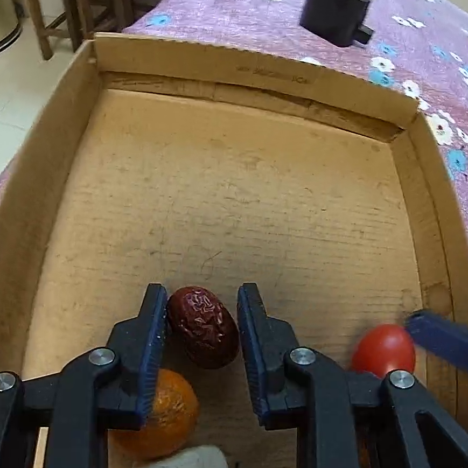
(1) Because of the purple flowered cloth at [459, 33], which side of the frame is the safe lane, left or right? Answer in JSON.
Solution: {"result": "left"}
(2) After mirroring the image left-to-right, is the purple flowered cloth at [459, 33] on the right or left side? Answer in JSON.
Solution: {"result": "left"}
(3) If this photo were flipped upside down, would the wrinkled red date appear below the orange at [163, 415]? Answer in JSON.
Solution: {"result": "yes"}
